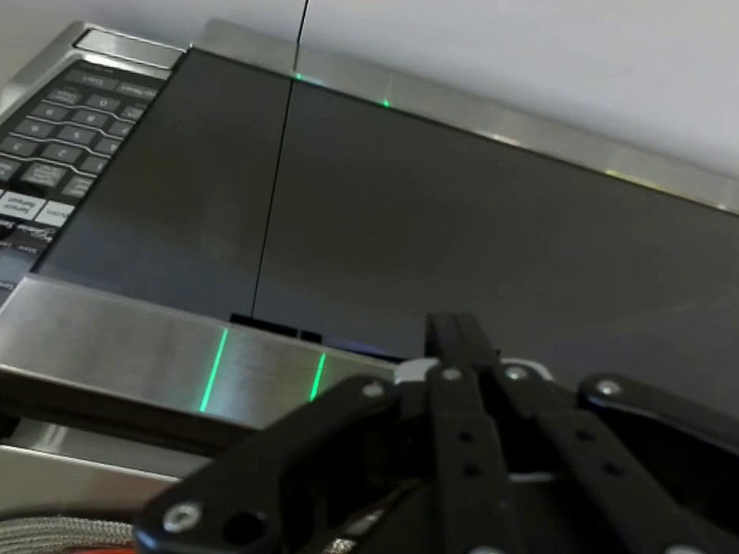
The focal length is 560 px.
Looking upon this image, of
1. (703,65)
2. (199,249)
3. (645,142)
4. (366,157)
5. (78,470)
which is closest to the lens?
(78,470)

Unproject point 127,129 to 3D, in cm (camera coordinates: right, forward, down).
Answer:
(-13.5, 31.2, -8.2)

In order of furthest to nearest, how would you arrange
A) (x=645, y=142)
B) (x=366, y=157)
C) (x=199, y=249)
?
(x=645, y=142) → (x=366, y=157) → (x=199, y=249)

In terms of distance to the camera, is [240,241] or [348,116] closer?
[240,241]

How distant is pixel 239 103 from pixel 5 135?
0.128 metres

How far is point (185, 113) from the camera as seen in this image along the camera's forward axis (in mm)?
328

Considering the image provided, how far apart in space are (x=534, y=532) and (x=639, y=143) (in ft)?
1.359

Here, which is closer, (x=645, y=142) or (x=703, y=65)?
(x=703, y=65)

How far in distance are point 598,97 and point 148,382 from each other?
0.359 m

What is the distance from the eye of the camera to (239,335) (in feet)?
0.749

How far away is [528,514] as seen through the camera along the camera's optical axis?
87 mm

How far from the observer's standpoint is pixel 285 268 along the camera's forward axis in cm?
26.5

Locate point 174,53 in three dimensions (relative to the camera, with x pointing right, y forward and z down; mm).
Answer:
(-131, 376, -150)

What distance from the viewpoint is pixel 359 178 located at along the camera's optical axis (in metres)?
0.325

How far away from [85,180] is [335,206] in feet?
0.416

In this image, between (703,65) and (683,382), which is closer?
(683,382)

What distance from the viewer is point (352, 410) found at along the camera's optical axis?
0.112 meters

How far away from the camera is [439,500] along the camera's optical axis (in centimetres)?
8.2

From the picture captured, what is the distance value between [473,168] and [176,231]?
192 mm

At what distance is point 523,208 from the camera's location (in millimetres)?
348

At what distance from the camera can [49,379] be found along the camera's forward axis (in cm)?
19.5

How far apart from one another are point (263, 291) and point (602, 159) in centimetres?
28.3

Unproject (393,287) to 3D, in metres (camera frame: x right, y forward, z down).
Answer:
(0.012, 0.274, 0.005)
